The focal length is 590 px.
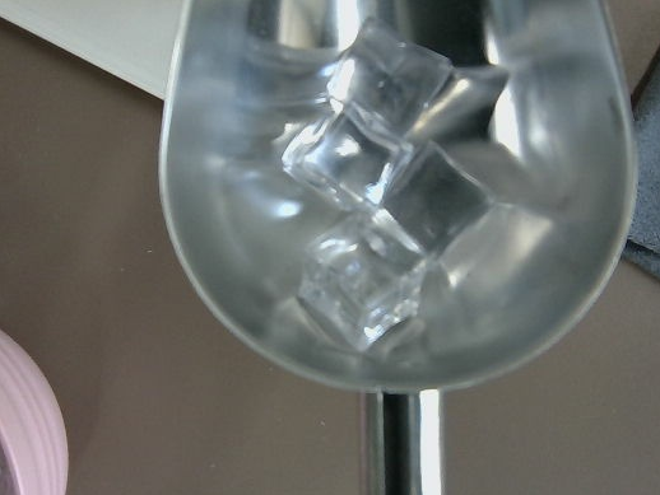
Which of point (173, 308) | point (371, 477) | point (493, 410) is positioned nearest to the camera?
point (371, 477)

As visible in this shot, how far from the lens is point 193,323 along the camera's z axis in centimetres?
34.6

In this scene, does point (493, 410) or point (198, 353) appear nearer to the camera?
point (493, 410)

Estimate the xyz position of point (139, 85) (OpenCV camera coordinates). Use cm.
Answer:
(-10.7, -9.1, 33.3)

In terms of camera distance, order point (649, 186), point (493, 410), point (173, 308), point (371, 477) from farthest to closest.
point (173, 308) → point (493, 410) → point (649, 186) → point (371, 477)

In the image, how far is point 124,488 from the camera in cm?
36.1

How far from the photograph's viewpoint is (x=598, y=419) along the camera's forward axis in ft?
1.04

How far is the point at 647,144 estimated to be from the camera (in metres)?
0.29

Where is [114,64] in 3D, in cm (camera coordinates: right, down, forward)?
(-12.1, -10.3, 33.4)

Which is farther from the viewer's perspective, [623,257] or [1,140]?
[1,140]

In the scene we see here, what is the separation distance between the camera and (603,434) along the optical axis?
318 mm

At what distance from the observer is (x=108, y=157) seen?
1.128ft

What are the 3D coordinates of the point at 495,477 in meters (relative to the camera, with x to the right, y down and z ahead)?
(0.092, 0.129, 0.329)

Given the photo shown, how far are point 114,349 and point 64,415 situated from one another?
0.176 ft

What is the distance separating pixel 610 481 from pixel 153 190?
0.995ft

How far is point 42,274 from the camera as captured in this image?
356 mm

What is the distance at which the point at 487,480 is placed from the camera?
33.0 centimetres

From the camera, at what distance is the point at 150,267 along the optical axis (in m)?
0.35

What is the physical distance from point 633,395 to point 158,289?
27.2cm

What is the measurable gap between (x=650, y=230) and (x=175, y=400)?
278 millimetres

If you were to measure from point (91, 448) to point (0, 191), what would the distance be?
164 millimetres

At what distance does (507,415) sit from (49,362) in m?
0.27
